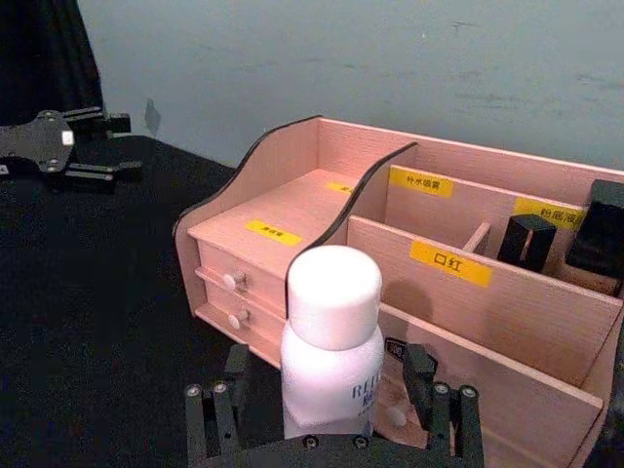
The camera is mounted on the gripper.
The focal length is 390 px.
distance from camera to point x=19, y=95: 30.5 in
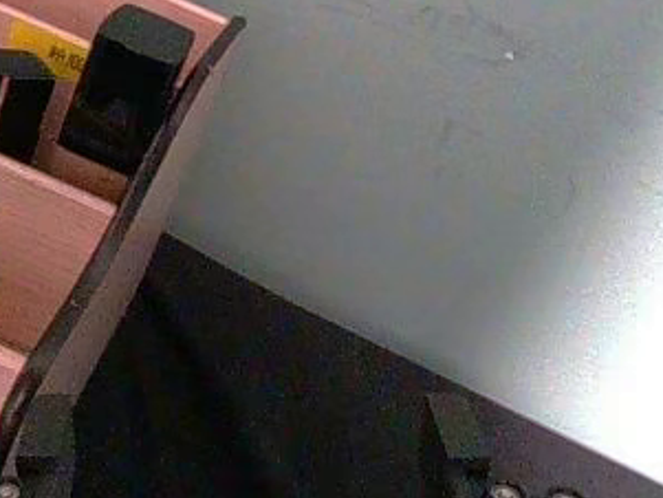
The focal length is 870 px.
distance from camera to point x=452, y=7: 15.1 in
